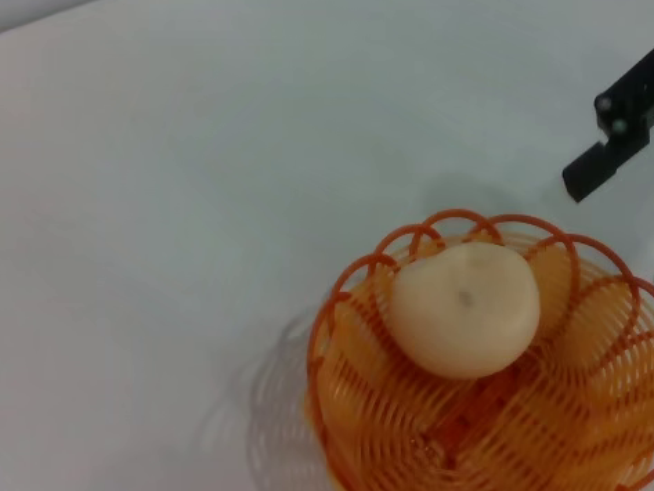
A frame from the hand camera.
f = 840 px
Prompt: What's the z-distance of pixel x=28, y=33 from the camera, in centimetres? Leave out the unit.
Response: 45.4

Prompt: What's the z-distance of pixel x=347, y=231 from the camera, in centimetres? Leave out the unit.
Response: 41.1

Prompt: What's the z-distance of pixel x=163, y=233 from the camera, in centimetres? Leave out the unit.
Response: 38.0

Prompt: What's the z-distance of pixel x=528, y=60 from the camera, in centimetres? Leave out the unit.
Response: 57.2

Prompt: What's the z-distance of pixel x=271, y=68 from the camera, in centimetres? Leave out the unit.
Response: 48.8

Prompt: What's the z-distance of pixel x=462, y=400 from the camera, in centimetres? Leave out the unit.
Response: 35.4

